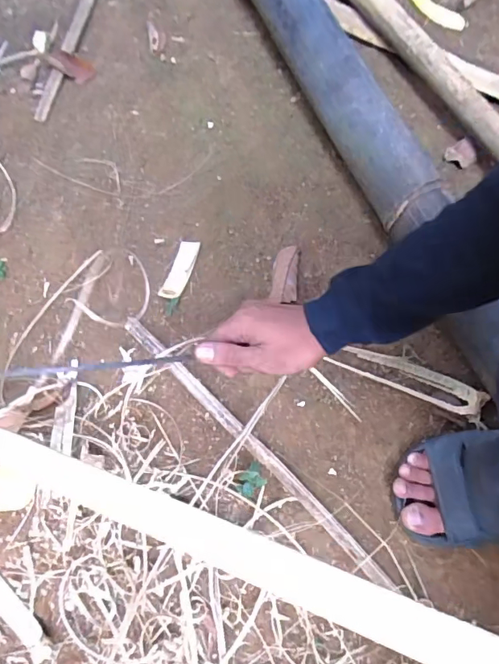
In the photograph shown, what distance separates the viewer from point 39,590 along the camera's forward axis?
49.1cm

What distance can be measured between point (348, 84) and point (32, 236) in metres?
0.479

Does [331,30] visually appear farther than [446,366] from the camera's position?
Yes

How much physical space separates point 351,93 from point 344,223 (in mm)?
167

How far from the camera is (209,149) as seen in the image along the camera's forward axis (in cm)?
76.2

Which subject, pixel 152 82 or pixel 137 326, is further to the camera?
pixel 152 82

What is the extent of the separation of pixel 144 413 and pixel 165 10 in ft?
2.441

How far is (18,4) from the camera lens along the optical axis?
0.891 meters

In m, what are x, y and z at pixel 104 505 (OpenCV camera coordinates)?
(-0.111, 0.133, 0.358)

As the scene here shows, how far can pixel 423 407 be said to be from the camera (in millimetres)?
601

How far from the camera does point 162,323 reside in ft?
2.092

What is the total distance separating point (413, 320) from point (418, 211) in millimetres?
260

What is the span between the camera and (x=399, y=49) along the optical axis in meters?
0.845

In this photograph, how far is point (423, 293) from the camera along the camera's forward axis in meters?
0.404

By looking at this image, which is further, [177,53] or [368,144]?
[177,53]

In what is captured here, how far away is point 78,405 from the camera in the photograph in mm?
583

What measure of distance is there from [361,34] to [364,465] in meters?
0.744

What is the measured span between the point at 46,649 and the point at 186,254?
0.485 metres

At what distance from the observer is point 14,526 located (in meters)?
0.523

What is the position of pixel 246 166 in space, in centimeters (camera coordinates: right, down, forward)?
(-0.5, -24.6, 74.9)

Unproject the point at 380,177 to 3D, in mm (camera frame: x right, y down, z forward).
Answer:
(171, -201, 660)

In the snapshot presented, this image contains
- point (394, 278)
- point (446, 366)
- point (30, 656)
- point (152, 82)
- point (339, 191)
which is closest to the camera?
point (394, 278)

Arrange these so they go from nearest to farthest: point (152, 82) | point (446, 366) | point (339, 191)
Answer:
point (446, 366) → point (339, 191) → point (152, 82)
